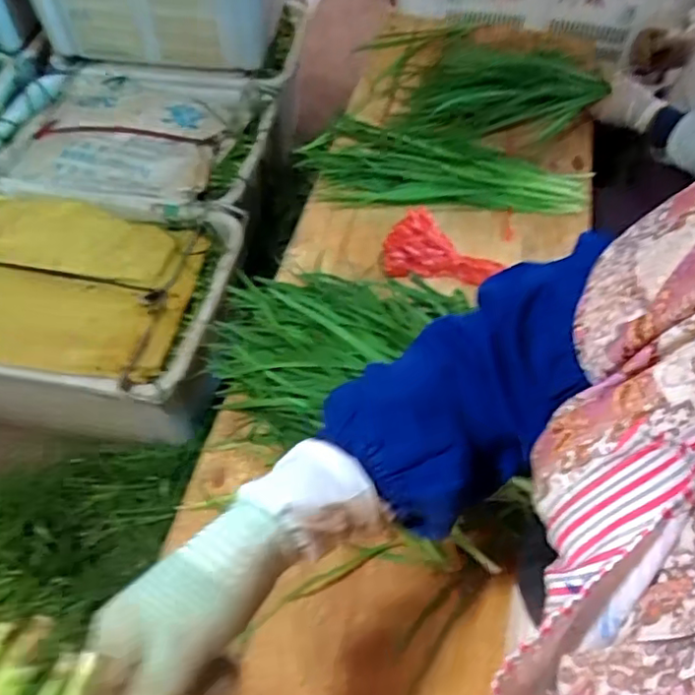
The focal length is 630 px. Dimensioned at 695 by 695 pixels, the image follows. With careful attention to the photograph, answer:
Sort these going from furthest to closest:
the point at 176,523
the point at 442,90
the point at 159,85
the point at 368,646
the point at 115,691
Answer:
the point at 159,85 → the point at 442,90 → the point at 176,523 → the point at 368,646 → the point at 115,691

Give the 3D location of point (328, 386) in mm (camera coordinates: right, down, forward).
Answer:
(-24, 48, 783)

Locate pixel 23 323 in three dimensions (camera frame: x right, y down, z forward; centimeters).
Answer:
(-63.8, -4.7, 124.5)

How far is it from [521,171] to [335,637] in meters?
0.817

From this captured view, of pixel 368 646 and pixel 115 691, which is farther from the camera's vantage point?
pixel 368 646

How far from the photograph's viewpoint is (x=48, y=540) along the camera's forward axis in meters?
1.300

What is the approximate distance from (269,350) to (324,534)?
0.488m

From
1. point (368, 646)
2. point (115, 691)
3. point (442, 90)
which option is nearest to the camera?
point (115, 691)

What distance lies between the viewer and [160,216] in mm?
1497

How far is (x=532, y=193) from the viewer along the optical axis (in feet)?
3.500

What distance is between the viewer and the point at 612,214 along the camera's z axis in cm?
147.5

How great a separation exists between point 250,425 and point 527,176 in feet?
2.130

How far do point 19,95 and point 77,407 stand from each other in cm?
103.9

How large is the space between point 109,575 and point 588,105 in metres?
1.303

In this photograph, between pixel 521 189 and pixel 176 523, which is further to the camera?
pixel 521 189

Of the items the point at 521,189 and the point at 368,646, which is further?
the point at 521,189

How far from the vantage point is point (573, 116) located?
117.7 cm

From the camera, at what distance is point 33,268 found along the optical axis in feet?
4.413

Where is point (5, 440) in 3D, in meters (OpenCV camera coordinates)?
(-0.834, 0.227, 1.543)

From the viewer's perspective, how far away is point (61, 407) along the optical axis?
53.89 inches

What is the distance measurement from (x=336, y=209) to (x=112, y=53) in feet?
4.369

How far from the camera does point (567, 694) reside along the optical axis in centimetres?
25.0

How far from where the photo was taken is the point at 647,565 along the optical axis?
24.8 cm
